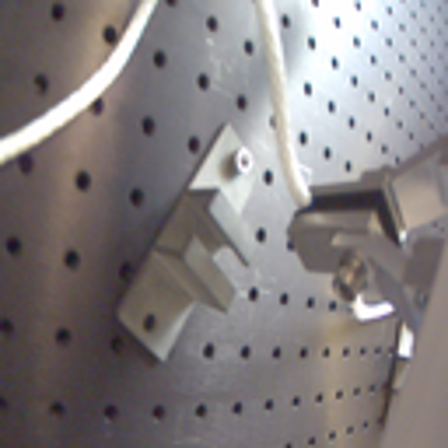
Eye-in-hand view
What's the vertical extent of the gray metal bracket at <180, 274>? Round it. 3 cm
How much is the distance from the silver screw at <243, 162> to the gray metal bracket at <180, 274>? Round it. 6 cm
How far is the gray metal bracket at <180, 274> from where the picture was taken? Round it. 16 cm
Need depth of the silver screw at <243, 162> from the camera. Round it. 19 cm
